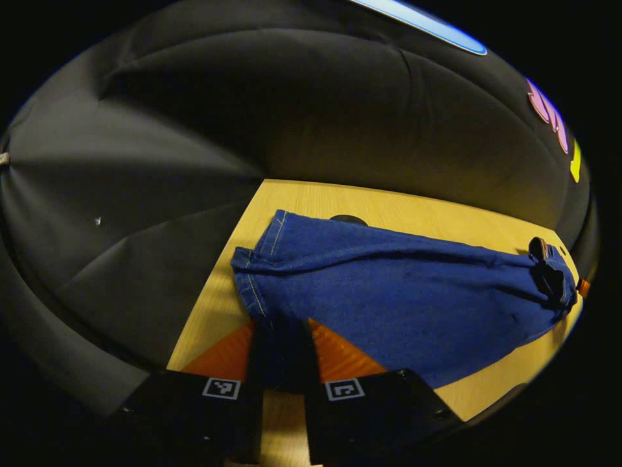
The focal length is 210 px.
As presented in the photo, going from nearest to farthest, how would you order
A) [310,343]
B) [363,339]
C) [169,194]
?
[310,343] → [363,339] → [169,194]

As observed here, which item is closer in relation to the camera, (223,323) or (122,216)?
(223,323)

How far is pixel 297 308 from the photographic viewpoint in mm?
166

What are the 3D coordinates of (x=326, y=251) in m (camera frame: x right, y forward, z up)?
(0.016, 0.217, -0.022)

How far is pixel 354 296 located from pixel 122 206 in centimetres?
38.3

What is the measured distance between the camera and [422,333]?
0.155 m

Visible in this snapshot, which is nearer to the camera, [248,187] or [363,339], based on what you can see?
[363,339]

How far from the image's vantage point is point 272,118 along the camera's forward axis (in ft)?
0.793

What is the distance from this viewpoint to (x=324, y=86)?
7.73 inches

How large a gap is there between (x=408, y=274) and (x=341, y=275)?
0.079 meters

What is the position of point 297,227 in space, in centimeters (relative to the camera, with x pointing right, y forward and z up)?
(-1.6, 25.4, 0.9)

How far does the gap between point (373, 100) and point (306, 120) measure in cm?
9.9

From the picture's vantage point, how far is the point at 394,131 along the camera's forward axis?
0.251 meters

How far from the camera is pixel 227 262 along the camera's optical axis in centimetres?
20.7

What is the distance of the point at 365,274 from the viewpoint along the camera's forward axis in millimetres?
205

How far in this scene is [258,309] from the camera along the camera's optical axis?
0.513 ft

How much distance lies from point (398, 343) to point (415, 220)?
0.238 meters
